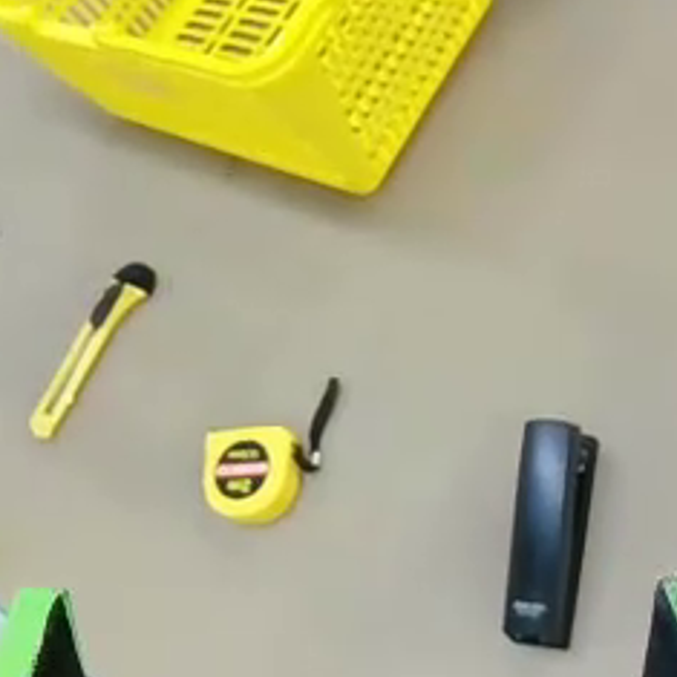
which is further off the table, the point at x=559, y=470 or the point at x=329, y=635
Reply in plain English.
It's the point at x=559, y=470.
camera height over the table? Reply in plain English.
It's 21.9 inches up.
